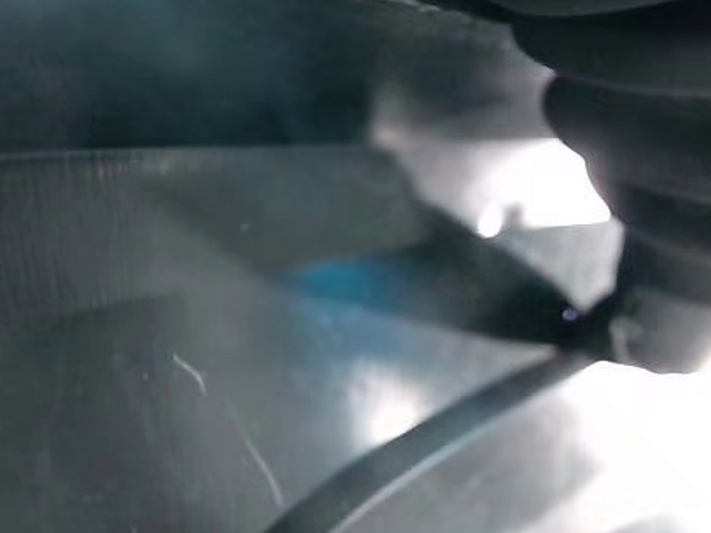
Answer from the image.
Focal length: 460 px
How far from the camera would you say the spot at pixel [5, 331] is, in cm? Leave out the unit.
10.0
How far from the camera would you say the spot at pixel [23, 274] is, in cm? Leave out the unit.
10.1
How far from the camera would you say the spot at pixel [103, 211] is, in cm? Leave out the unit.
10.4
